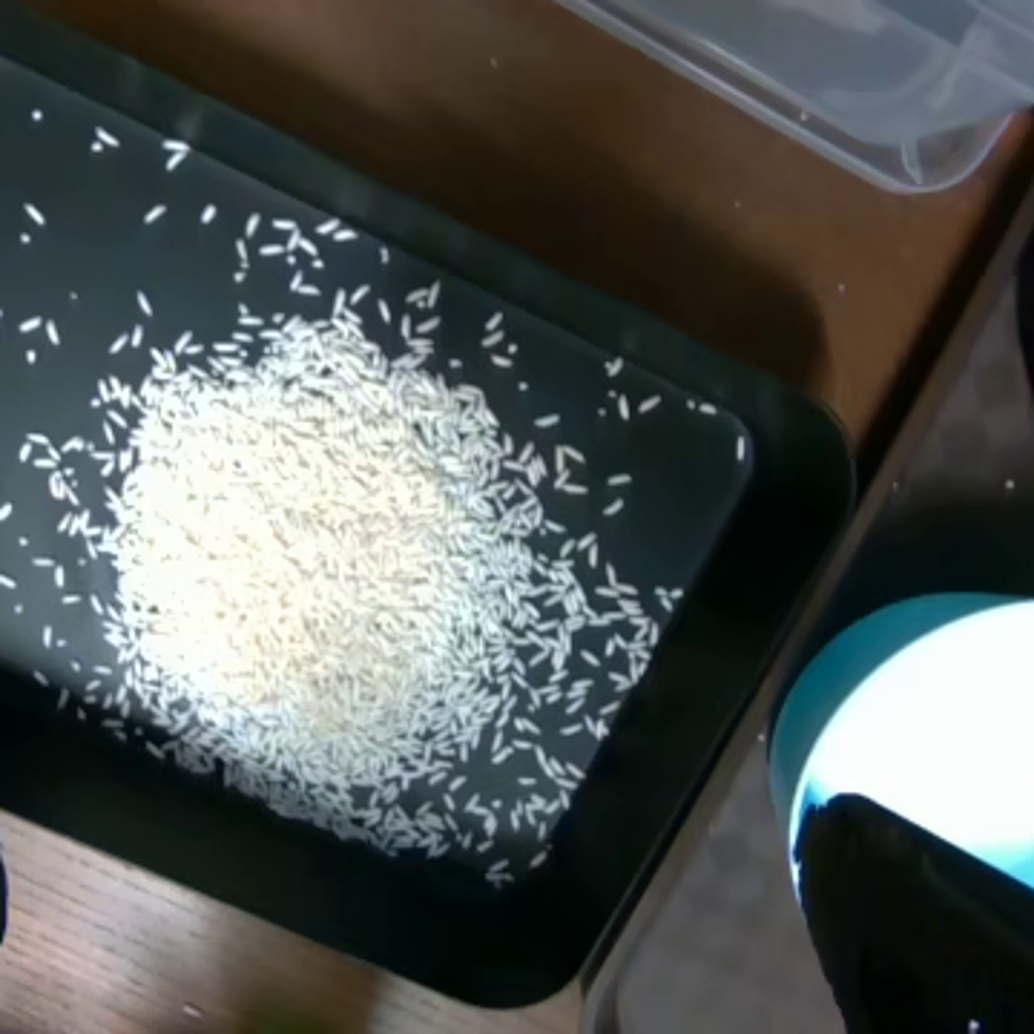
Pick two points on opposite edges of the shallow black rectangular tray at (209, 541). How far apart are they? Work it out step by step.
Physical size ≈ 18.8 cm
Endpoints: (85, 840), (361, 177)
Size in the image = √((361 - 85)² + (840 - 177)²) = 718 px
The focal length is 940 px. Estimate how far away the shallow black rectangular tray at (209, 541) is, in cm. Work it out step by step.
Distance = focal length × physical size / size in the image = 940 × 18.8 / 718 = 24.6 cm
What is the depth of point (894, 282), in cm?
25.6
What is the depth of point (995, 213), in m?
0.25
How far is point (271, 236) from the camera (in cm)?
25.1
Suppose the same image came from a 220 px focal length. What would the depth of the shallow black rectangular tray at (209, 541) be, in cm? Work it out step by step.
Distance = focal length × physical size / size in the image = 220 × 18.8 / 718 = 5.8 cm
